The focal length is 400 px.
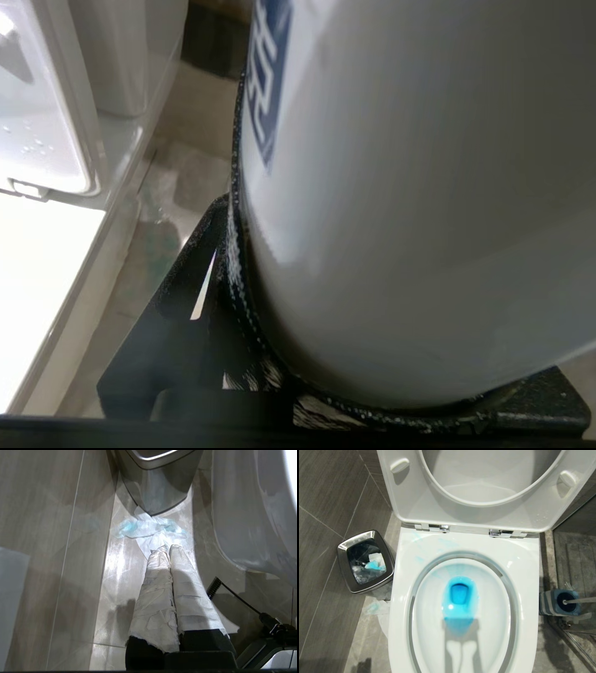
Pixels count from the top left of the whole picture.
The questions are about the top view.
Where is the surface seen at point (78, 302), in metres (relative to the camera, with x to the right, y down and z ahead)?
(-0.202, 0.072, 0.354)

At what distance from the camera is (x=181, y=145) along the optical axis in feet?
2.81

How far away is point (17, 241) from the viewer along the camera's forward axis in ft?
1.06

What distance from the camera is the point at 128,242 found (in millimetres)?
755

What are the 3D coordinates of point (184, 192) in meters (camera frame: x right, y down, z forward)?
(-0.243, -0.067, 0.836)

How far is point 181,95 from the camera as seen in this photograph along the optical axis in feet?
2.36

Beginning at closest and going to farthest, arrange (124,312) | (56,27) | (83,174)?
(56,27), (83,174), (124,312)

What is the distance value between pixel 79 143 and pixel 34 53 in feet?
0.23

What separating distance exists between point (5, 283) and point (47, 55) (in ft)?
0.66

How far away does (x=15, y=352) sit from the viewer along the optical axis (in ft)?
0.98

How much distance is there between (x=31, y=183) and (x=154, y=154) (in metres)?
0.55

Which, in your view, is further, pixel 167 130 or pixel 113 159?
pixel 167 130

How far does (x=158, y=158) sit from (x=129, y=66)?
581 mm

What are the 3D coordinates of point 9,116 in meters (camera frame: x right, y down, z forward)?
(-0.190, -0.070, 0.253)

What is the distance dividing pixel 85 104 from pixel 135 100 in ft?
0.29

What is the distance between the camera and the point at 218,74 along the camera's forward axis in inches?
24.86

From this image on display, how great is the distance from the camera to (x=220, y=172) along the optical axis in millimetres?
874

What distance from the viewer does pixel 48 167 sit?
0.963 ft

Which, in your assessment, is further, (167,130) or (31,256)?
(167,130)

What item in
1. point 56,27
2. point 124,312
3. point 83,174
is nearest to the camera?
point 56,27

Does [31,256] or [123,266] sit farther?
[123,266]

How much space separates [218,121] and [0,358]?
1.854ft

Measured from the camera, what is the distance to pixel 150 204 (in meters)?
0.81
